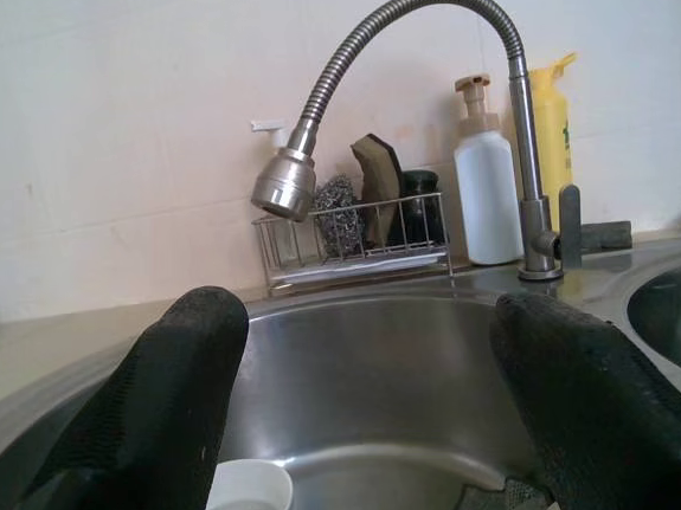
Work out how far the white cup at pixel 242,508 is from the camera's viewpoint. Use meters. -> It's about 0.400 meters away.
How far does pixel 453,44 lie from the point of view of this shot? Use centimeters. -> About 50.7 centimeters from the camera.
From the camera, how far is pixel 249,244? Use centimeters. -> I'd estimate 59.0 centimeters.
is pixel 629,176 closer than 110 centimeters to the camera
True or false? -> true
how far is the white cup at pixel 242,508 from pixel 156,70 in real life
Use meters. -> Roughly 0.480 meters in a straight line.
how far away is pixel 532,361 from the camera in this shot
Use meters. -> Roughly 0.086 meters from the viewpoint.
